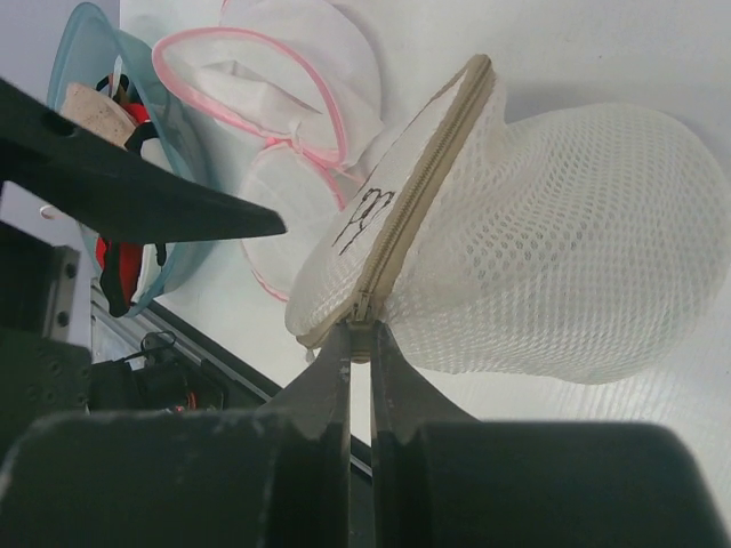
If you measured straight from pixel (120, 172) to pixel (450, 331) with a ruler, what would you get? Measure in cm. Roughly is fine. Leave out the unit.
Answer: 12
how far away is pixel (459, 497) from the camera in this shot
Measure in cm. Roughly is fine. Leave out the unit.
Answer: 3
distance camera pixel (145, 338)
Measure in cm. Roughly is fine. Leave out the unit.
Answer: 67
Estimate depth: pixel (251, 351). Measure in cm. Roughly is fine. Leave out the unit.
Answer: 53
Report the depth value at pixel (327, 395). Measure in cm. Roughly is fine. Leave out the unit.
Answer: 9
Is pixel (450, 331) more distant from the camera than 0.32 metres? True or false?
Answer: false
